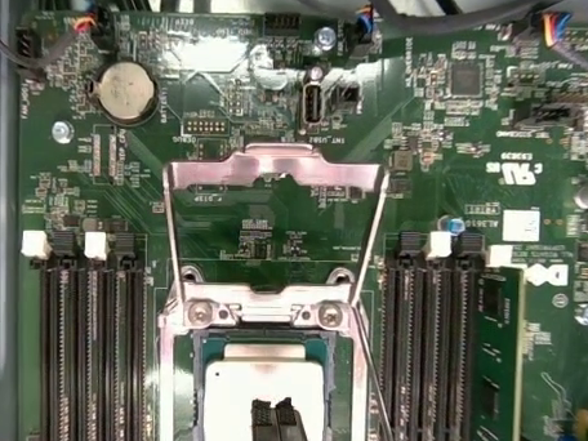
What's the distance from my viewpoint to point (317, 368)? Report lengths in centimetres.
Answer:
18.1 cm
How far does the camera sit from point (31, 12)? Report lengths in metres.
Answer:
0.182 m
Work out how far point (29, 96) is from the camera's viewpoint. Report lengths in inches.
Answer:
7.1 in
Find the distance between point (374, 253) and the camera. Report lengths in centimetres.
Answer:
19.2 cm
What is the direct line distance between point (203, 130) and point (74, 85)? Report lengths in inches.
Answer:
2.0 in
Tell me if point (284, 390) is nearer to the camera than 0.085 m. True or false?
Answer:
false
